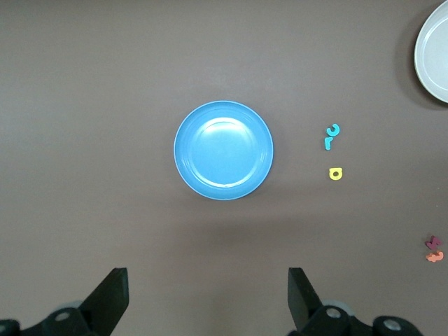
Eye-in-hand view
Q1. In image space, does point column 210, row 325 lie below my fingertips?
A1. Yep.

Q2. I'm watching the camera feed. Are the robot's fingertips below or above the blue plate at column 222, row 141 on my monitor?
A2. Below.

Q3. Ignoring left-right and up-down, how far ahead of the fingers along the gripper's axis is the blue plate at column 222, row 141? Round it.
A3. 0.40 meters.

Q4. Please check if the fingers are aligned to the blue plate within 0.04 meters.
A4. Nope.

